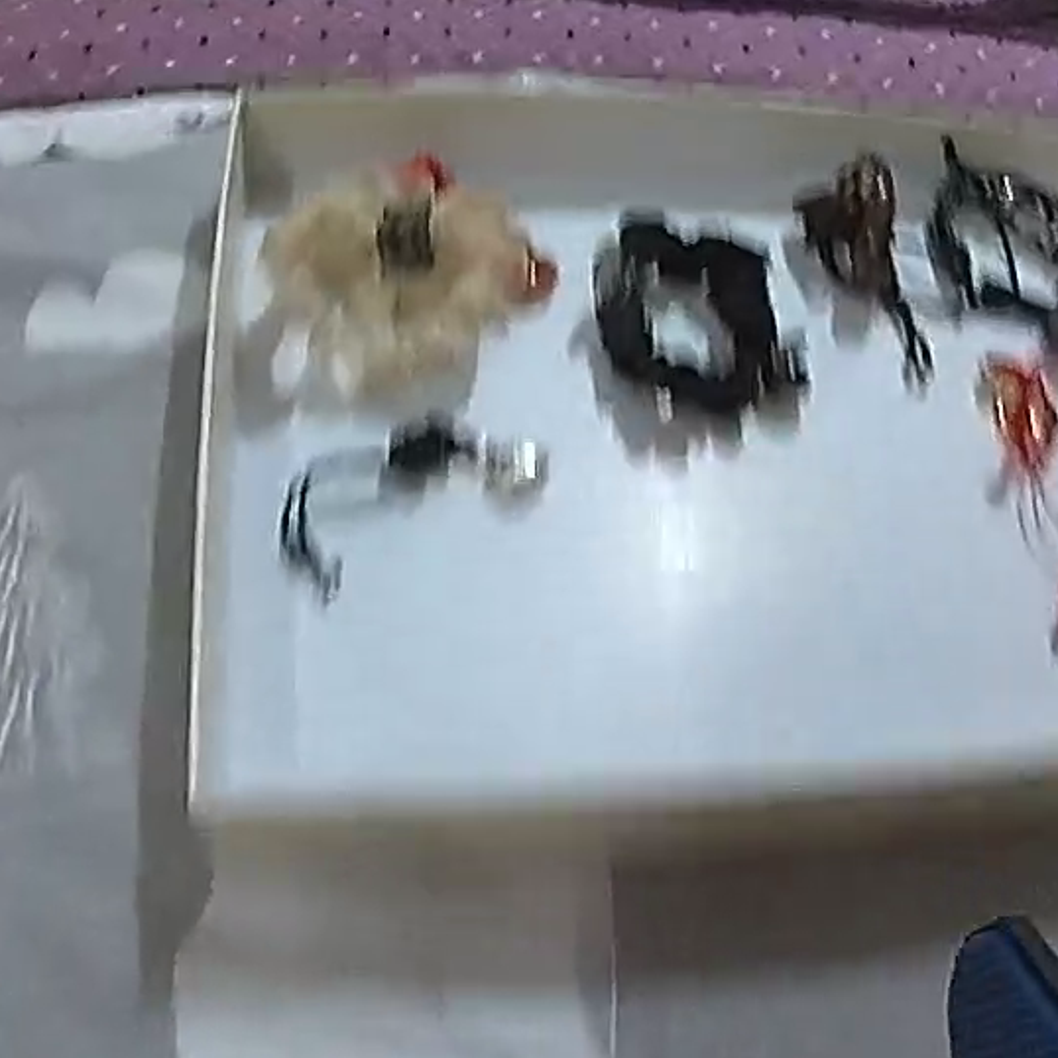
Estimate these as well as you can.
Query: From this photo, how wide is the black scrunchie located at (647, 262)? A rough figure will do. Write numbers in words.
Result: fifty-nine millimetres
